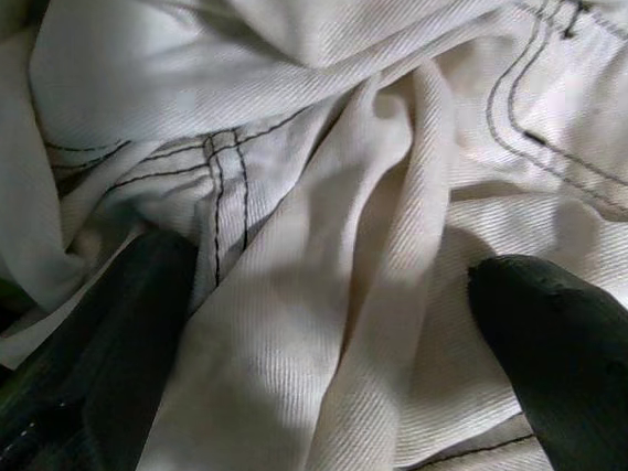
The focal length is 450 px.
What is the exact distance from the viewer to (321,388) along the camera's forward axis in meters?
0.088

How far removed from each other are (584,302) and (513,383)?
0.024 m

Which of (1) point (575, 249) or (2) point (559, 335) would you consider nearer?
(2) point (559, 335)

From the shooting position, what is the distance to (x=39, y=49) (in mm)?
84

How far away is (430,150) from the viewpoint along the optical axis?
3.77 inches

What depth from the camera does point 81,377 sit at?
5.8 cm

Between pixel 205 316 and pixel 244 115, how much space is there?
4.1cm

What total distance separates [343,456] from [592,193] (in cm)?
8.9

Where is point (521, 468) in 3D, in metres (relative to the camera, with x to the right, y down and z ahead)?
(0.045, 0.051, 0.099)

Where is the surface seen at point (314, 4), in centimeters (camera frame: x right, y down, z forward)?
(0.0, -3.6, 6.9)

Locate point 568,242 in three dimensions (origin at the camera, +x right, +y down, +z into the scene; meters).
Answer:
(0.061, 0.002, 0.108)

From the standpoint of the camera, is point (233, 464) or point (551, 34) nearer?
point (233, 464)

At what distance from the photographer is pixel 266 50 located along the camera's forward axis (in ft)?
0.273

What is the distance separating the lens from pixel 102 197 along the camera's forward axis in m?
0.089

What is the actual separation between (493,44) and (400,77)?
26mm

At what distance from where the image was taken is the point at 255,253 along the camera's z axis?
9.3 cm

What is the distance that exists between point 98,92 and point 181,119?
1.6 centimetres

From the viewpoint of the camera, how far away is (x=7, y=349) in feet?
0.299

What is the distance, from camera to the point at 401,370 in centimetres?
8.8

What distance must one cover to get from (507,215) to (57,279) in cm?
10.3
